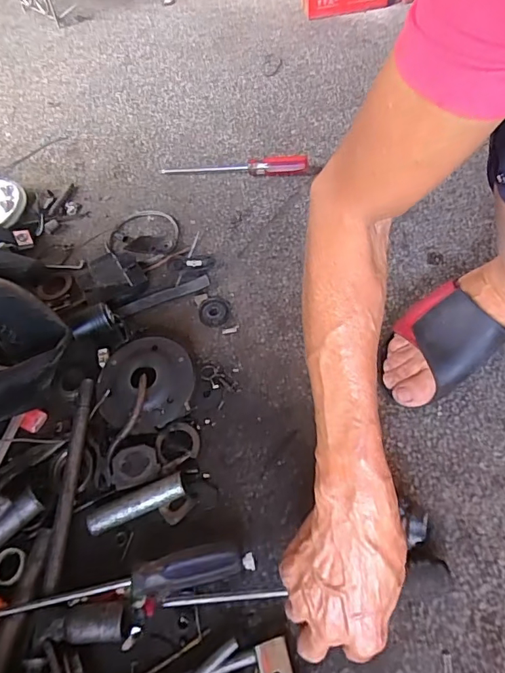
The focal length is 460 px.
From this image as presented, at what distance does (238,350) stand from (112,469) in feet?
0.585

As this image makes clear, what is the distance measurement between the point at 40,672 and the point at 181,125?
0.734 meters

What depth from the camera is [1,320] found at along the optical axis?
50.1cm

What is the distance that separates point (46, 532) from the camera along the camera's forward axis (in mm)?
461

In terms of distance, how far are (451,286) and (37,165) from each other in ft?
2.236

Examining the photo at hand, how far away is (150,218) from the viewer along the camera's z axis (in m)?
0.666

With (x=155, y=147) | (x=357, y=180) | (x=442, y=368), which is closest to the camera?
(x=357, y=180)

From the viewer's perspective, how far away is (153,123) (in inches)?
30.91

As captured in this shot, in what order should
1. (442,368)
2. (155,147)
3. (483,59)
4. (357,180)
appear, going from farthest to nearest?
(155,147) → (442,368) → (357,180) → (483,59)

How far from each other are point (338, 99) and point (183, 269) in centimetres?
45.1

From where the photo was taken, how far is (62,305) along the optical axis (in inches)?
23.63

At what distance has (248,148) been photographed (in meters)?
0.729

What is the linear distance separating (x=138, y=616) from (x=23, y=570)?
11.1cm

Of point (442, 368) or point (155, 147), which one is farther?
point (155, 147)

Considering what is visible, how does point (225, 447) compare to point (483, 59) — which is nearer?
point (483, 59)

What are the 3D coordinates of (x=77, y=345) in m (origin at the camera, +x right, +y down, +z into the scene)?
(-0.204, 0.005, 0.551)

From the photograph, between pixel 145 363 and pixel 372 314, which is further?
pixel 145 363

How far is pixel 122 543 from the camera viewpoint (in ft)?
1.520

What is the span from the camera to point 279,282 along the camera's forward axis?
592 mm

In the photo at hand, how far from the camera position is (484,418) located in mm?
492

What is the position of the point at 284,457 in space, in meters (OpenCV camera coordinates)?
(0.033, 0.115, 0.492)

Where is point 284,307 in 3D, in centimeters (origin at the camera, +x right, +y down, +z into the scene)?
(4.1, -4.1, 57.5)

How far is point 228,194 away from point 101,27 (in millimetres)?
656
